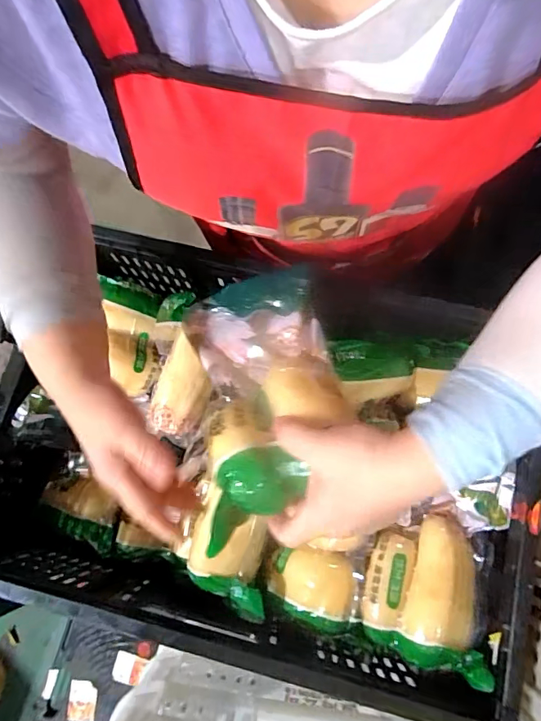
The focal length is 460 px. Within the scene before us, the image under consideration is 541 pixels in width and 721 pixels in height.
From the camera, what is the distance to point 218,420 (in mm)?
364

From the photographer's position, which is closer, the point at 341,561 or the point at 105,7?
the point at 105,7

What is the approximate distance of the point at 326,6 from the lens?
19.5cm

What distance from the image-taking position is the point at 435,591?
0.462 meters

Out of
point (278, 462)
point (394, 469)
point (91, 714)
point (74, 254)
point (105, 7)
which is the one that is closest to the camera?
point (105, 7)

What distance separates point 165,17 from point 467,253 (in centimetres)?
68.2

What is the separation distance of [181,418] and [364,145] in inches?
16.45

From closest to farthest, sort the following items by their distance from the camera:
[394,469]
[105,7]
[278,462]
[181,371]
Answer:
[105,7], [394,469], [278,462], [181,371]

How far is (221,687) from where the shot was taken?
48.5 centimetres

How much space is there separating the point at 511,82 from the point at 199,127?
14.2cm

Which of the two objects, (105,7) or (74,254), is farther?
(74,254)

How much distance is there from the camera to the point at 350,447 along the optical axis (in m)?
0.297

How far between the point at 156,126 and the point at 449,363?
44.3 centimetres

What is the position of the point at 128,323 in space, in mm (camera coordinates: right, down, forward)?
(-174, -46, 568)

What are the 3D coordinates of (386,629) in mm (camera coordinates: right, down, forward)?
(118, 274, 471)

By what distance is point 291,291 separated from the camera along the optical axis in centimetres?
43.9

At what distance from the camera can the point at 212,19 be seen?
0.625 feet

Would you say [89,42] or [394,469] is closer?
[89,42]

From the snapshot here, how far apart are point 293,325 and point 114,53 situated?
267mm

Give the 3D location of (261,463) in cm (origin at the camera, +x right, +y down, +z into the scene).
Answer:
(-0.6, 7.5, 33.5)

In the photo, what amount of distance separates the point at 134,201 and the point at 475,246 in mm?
904

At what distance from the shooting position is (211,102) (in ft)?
0.710

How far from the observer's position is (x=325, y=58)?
20.9 cm
